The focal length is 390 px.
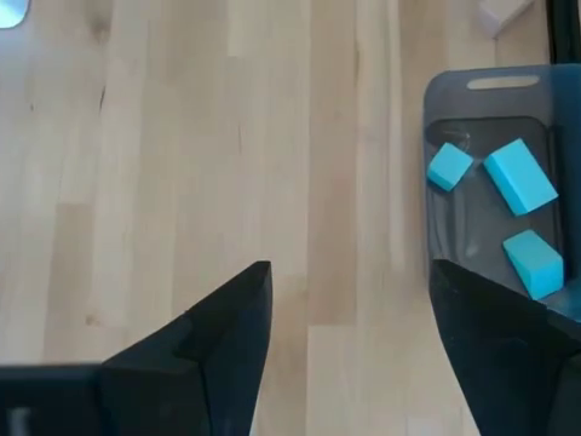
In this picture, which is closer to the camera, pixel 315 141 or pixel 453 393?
pixel 453 393

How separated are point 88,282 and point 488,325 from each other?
0.440 meters

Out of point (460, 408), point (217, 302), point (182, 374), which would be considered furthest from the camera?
point (460, 408)

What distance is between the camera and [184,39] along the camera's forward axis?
45.3cm

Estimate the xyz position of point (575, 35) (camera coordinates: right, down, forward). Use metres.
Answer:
(0.283, -0.181, 0.367)

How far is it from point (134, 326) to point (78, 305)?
0.229 ft

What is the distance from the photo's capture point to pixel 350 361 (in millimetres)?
370

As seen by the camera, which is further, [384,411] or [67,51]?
[67,51]

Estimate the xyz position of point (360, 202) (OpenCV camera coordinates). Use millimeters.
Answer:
(71, -15, 391)

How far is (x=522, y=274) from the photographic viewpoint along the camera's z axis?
0.344 m

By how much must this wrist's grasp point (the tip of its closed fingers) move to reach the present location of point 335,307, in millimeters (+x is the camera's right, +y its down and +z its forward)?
(28, 68, 272)

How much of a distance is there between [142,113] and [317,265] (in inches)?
10.31

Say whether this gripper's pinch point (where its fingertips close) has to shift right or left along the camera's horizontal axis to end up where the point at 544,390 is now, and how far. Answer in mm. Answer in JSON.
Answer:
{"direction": "right", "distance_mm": 23}

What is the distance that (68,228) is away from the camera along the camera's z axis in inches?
17.46

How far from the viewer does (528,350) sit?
6.2 centimetres

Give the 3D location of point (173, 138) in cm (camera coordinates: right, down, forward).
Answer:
(-12.7, -8.7, 43.7)

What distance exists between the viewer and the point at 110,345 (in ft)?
1.362

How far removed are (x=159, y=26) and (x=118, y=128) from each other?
0.130 m

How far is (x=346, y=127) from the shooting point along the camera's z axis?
0.405m

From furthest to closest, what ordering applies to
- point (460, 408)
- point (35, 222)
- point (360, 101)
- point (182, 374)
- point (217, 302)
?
point (35, 222) → point (360, 101) → point (460, 408) → point (217, 302) → point (182, 374)

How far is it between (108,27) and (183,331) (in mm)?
514

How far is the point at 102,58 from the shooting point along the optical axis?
1.538ft

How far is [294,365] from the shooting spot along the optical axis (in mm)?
379

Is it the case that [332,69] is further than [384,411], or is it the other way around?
[332,69]

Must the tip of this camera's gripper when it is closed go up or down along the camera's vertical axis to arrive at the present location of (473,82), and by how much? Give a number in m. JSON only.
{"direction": "up", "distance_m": 0.135}

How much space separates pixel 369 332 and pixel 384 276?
0.055m

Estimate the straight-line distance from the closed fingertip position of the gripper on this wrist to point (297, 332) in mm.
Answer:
291
